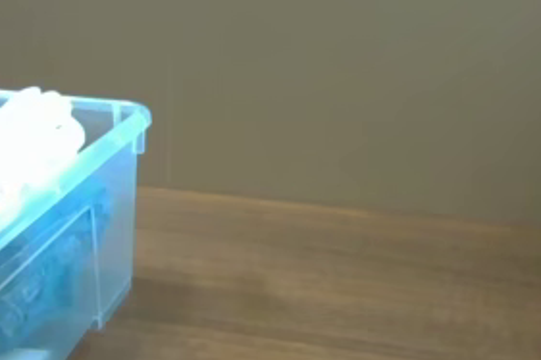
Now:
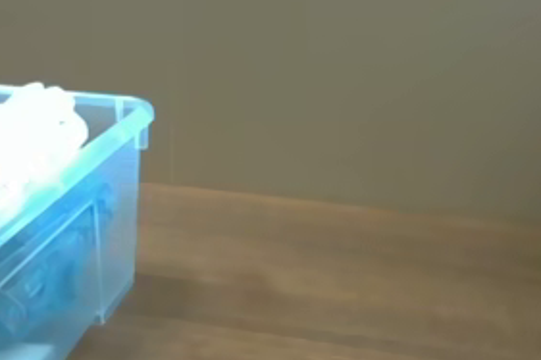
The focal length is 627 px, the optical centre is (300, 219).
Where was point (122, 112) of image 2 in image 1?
[119, 116]
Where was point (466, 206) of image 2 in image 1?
[463, 210]
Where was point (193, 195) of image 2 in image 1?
[190, 199]
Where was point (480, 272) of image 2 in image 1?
[477, 275]
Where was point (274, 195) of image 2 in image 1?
[271, 199]
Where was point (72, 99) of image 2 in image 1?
[69, 103]
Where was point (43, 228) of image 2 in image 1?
[40, 232]
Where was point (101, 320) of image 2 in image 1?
[98, 325]
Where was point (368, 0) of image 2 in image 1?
[365, 5]
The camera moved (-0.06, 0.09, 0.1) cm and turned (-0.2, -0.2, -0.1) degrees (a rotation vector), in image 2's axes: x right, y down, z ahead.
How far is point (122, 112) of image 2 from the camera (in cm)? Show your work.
Same point in image 1: (119, 116)
Lens distortion: small
Without the rotation = (119, 116) rotated by (0.2, 0.2, 0.1) degrees = (121, 114)
Parallax in y = 114 − 112 = 2 px, too small to triangulate
Depth ≈ 43.4 cm
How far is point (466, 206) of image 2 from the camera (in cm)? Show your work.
Same point in image 1: (463, 210)
Lens distortion: small
Without the rotation = (463, 210) rotated by (0.2, 0.2, 0.1) degrees = (465, 208)
Parallax in y = 208 − 206 = 2 px, too small to triangulate
Depth ≈ 62.1 cm
